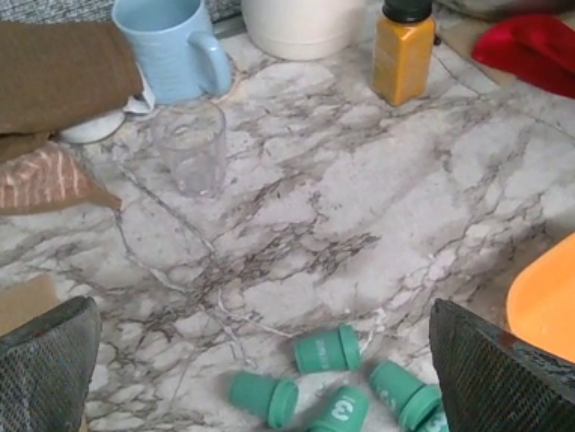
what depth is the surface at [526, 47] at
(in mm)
614 mm
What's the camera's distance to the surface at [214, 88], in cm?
57 cm
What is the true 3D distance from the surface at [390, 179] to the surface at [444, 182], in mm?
48 mm
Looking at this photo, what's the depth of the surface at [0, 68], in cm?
51 cm
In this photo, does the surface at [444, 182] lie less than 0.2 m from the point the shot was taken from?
no
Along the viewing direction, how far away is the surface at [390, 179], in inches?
21 in
